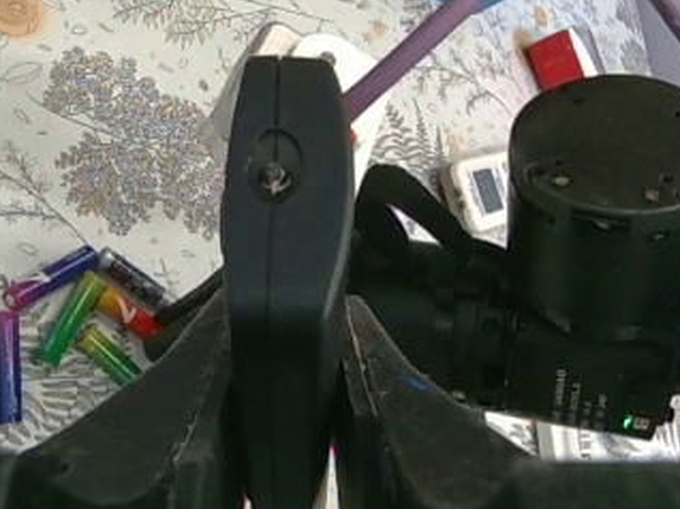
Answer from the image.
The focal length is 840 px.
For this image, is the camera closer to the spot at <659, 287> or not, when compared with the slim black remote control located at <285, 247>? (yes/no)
no
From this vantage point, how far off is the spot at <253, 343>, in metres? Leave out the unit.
0.086
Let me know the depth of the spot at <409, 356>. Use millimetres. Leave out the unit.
281
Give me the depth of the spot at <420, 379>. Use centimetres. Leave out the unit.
10.3
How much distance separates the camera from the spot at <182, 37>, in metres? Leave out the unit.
0.430
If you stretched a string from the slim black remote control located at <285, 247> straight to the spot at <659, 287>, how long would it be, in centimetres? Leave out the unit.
17.3
